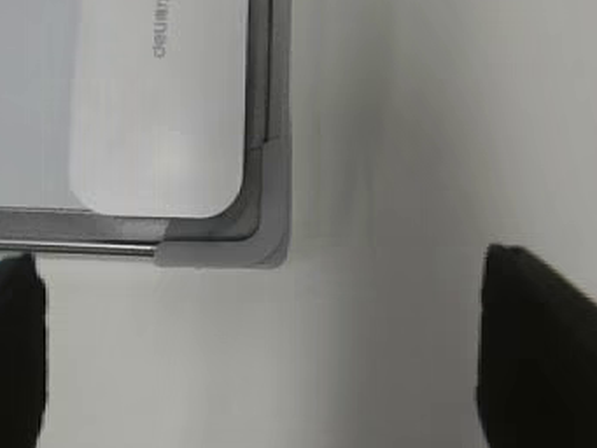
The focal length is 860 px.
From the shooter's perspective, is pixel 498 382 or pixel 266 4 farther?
pixel 266 4

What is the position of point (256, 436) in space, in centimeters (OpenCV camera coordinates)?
(-1.5, 7.5, 31.6)

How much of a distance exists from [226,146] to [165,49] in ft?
0.135

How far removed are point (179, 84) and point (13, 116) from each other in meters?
0.074

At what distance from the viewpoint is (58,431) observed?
31.6cm

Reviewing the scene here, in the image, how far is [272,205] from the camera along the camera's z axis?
1.026ft

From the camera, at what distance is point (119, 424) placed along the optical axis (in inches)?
12.47

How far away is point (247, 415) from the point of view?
1.040 feet

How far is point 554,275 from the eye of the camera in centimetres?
11.2

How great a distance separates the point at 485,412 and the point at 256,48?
224 mm

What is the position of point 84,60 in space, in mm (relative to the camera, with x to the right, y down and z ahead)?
(-76, -58, 298)

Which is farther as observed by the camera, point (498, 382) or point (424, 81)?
point (424, 81)

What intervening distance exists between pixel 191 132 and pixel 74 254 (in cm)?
6.9

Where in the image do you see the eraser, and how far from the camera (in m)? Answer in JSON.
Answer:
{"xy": [158, 44], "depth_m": 0.298}

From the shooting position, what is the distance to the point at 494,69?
1.094 feet

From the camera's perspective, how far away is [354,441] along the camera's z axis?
315 millimetres

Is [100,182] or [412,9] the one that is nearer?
[100,182]

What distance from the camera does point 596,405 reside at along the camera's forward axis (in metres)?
0.089
